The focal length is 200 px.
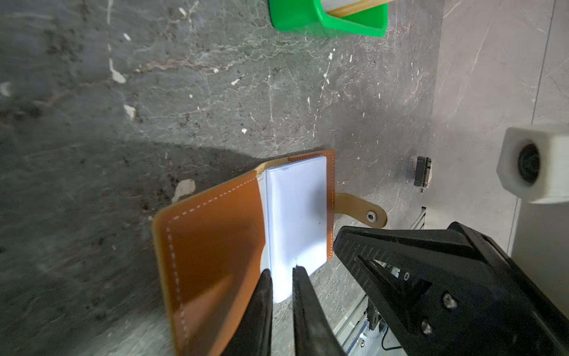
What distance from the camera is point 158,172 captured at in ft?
0.298

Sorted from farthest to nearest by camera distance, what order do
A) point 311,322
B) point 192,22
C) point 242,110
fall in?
1. point 242,110
2. point 192,22
3. point 311,322

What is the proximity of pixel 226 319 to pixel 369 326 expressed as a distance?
33.3 centimetres

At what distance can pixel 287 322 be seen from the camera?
174 millimetres

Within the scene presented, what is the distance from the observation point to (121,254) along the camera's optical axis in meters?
0.085

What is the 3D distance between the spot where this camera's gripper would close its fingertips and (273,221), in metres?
0.047

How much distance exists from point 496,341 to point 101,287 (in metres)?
0.182

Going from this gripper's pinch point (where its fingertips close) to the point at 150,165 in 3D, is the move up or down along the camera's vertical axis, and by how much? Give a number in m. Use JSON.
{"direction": "up", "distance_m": 0.052}

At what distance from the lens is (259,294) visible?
0.074m

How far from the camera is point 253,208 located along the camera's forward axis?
0.353 ft

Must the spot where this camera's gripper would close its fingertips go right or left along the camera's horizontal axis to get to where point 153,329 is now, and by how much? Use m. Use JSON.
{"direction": "left", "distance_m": 0.063}

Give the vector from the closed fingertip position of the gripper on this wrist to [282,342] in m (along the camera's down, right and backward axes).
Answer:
(0.090, 0.000, -0.078)

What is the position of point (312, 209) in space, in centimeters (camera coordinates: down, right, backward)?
(3.2, 2.4, -16.7)

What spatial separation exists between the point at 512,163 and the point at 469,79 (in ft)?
1.859

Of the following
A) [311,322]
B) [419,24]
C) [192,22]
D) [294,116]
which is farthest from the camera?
[419,24]

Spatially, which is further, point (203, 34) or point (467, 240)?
point (467, 240)

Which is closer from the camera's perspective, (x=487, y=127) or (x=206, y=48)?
(x=206, y=48)

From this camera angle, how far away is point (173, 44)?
0.089m

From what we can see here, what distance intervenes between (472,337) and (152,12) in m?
0.206

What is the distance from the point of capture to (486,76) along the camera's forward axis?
47.9 centimetres

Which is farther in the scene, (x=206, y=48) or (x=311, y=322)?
(x=206, y=48)

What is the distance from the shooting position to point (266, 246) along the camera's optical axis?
0.132 meters

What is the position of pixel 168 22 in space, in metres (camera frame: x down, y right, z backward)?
(-0.060, -0.051, -0.087)

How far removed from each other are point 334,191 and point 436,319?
0.105 metres

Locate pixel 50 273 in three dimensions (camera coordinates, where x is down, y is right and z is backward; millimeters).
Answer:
(35, -84, -71)

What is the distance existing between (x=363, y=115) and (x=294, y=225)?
6.02 inches

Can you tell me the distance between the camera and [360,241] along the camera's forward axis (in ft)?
0.423
